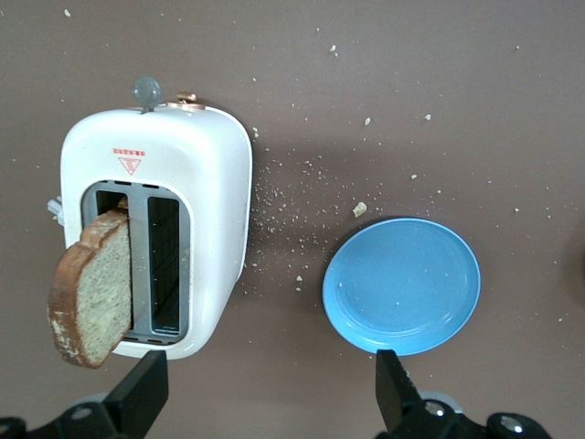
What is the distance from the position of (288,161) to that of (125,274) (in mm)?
218

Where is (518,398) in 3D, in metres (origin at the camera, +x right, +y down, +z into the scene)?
(0.338, 0.265, 0.532)

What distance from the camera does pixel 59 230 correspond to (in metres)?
0.461

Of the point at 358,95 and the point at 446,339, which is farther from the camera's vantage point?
the point at 446,339

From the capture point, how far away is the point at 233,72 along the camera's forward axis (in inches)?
15.40

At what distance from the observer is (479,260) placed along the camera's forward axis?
18.01 inches

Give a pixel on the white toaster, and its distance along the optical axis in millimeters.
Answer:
(151, 229), 291 millimeters

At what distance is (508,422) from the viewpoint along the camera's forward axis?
94 mm

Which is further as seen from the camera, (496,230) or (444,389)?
(444,389)

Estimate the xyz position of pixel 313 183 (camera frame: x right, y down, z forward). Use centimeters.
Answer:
(2.1, -4.9, 43.0)

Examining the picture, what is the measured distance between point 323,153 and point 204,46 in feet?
0.575

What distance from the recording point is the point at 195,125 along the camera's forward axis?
27.8 cm

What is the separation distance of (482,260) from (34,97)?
0.580m

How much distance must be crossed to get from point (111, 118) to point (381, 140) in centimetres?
28.1

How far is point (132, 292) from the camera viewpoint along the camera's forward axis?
30.8 centimetres

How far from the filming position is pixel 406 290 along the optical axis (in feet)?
1.540

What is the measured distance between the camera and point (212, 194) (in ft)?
0.911

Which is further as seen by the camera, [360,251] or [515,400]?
[515,400]

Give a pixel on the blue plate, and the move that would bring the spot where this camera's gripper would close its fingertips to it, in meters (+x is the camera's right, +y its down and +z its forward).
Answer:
(402, 285), offset (0.152, 0.020, 0.303)
